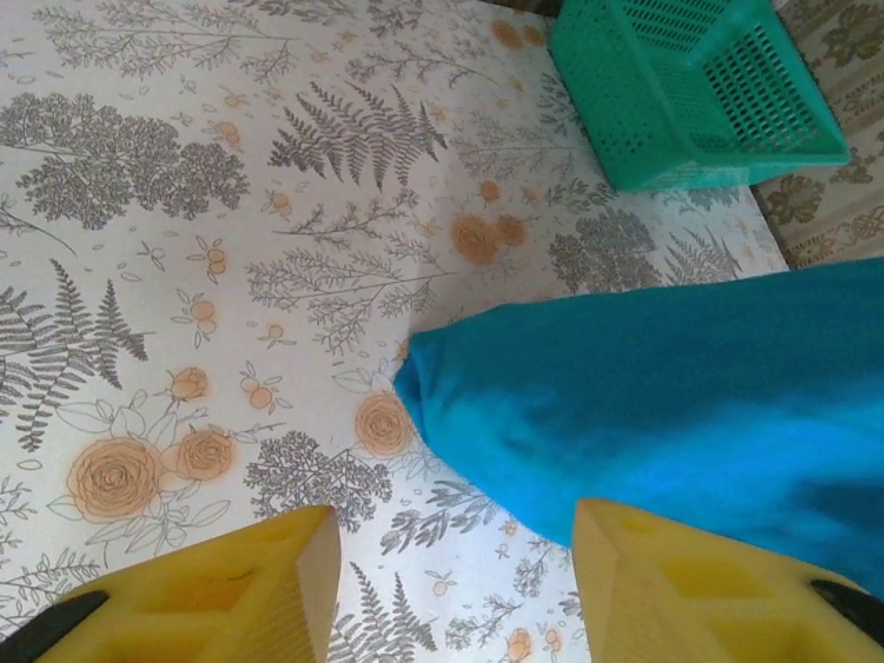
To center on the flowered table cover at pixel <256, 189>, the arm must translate left.
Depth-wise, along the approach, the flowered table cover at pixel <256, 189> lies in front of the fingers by 11.4 inches.
